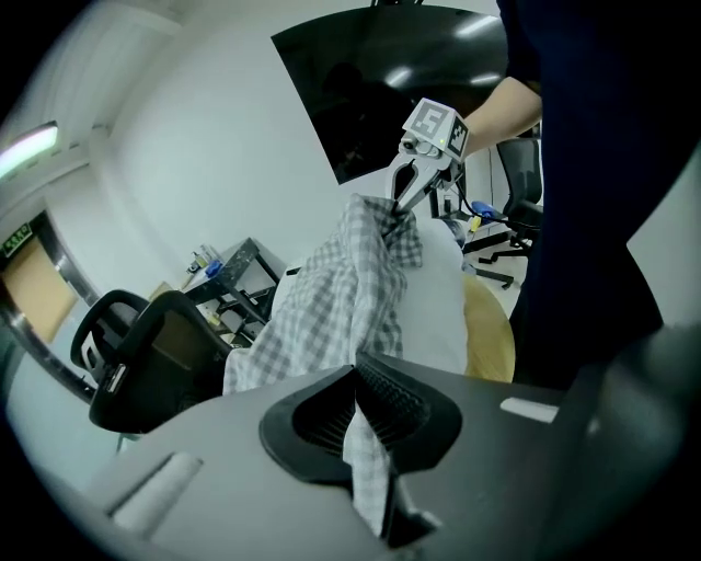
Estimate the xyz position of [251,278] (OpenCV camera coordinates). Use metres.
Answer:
(-1.014, 0.026, 1.500)

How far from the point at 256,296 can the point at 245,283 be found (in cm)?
24.2

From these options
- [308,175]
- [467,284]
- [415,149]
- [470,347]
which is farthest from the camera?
[308,175]

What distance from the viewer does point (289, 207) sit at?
1112 mm

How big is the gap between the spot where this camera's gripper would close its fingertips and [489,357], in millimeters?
340

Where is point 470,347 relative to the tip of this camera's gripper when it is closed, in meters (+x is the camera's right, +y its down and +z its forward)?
(0.249, 0.104, 0.191)

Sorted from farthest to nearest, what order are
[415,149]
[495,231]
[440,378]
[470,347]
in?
[495,231], [470,347], [415,149], [440,378]

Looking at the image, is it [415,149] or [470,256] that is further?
[470,256]

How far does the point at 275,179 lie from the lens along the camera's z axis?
97.2 centimetres

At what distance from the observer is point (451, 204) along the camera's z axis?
769 mm

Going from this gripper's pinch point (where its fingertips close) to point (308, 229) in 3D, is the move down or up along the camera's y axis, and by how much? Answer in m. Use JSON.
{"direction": "up", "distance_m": 0.416}

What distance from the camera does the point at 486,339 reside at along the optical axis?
11.64 inches

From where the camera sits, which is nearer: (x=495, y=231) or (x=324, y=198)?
(x=324, y=198)

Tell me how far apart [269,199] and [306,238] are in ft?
1.31

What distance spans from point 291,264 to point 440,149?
1298 millimetres

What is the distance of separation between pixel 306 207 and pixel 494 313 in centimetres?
120.0

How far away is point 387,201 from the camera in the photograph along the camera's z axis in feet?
0.88

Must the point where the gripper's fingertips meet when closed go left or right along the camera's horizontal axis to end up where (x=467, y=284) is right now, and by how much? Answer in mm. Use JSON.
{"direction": "right", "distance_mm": 313}

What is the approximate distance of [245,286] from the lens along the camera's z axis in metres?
1.57

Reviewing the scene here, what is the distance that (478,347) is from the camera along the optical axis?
0.961ft

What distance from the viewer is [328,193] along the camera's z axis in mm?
1063

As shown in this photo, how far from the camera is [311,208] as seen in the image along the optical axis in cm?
113.0

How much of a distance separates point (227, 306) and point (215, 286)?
822 mm

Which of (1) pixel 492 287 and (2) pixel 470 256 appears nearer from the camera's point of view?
(1) pixel 492 287

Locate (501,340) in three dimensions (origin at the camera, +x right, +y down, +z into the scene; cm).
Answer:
(32.4, 14.1, 27.8)

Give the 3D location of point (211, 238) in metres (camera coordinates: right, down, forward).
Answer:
(-1.274, -0.343, 1.211)

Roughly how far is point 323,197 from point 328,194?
39 millimetres
